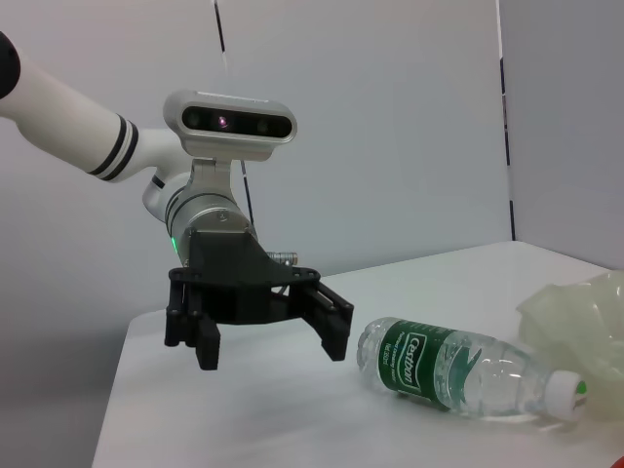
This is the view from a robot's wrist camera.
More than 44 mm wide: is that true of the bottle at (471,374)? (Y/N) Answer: Y.
